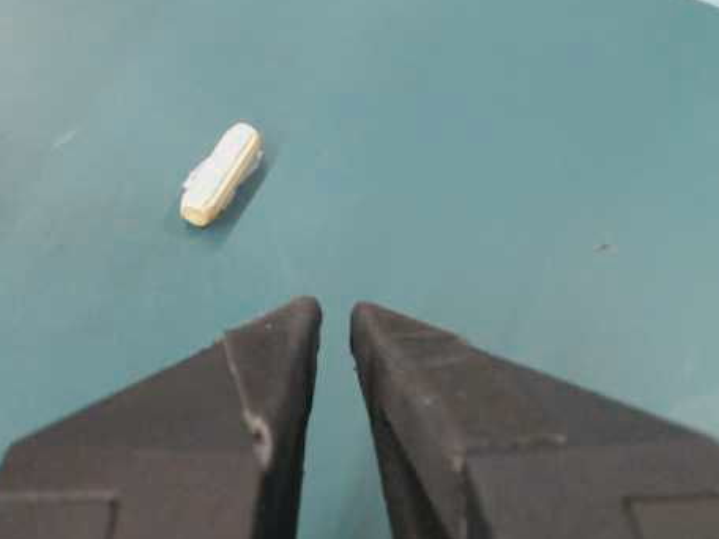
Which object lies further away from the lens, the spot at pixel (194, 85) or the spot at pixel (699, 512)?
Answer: Measured from the camera, the farther of the spot at pixel (194, 85) and the spot at pixel (699, 512) is the spot at pixel (194, 85).
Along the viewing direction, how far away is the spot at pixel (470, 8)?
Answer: From the viewpoint of this photo, the spot at pixel (470, 8) is 25.2 cm away.
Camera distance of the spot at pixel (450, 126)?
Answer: The distance from the camera to the spot at pixel (450, 126) is 23.1 cm.
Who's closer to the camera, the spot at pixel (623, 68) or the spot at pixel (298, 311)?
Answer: The nearer to the camera, of the spot at pixel (623, 68) and the spot at pixel (298, 311), is the spot at pixel (298, 311).
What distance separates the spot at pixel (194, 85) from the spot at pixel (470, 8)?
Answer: From the spot at pixel (194, 85) to the spot at pixel (470, 8) it is 7.4 cm.
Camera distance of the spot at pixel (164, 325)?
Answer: Measured from the camera, the spot at pixel (164, 325) is 19.1 cm away.
